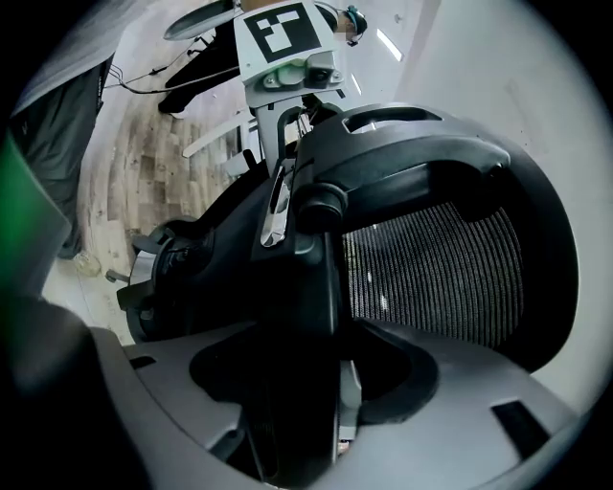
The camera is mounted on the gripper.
The actual distance between the point at (196, 166) and the point at (190, 150) is close to 0.6 feet.
Of the point at (196, 166) and the point at (231, 179), the one in front from the camera's view is the point at (196, 166).
The point at (238, 156) lies at a distance from the point at (231, 179) of about 1.1 feet.
The distance between the lens and the point at (220, 186) is 5.1 feet.
The point at (182, 165) sits 3.4 feet from the camera.
From the look of it, the point at (215, 184) is 4.9 feet from the camera.
